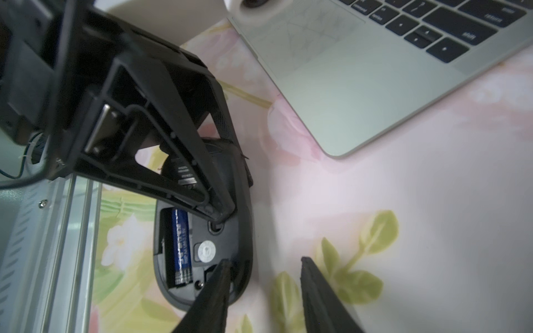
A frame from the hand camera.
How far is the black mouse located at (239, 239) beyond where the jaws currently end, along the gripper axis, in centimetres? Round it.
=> I'd say 1 cm.
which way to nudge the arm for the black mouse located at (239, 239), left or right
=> Easy: left.
